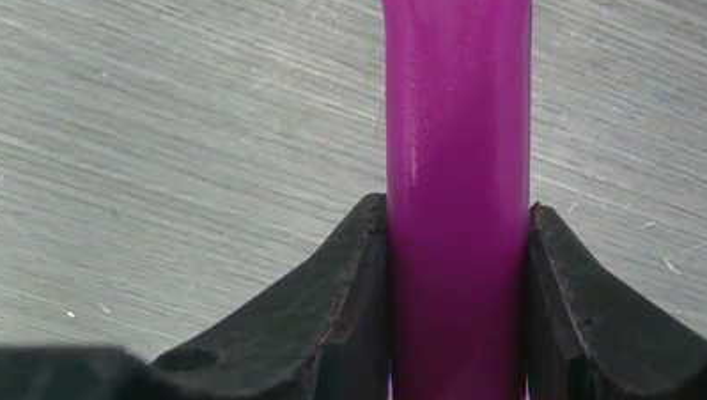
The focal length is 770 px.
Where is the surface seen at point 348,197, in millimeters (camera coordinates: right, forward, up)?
(-1, 239, 1)

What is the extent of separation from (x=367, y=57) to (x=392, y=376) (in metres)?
0.112

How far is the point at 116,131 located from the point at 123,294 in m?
0.058

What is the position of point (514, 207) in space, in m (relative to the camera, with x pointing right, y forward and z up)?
(0.025, 0.118, -0.001)

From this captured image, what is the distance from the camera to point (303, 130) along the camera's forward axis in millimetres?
230

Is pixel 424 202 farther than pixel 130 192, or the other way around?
pixel 130 192

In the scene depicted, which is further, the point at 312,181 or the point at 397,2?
the point at 312,181

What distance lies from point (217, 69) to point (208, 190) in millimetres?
39

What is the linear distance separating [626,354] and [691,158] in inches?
6.52

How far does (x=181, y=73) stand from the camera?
0.225 m

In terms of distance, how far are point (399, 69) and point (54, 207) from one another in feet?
0.547

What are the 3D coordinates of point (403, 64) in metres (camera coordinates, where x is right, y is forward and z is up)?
(0.008, 0.117, 0.021)

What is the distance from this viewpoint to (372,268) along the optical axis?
11.0cm

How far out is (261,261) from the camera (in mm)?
253

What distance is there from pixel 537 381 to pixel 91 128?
0.565 feet

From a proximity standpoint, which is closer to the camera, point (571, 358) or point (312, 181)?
point (571, 358)

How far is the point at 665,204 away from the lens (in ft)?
0.749

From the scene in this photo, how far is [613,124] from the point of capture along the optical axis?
21.8 centimetres

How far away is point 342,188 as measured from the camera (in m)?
0.238

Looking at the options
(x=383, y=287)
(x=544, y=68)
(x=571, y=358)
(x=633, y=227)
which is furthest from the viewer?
(x=633, y=227)

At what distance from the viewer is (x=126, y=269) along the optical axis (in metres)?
0.260

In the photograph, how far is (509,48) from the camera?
0.114m

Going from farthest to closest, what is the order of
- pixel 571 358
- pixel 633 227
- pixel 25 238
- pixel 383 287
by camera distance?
1. pixel 25 238
2. pixel 633 227
3. pixel 383 287
4. pixel 571 358
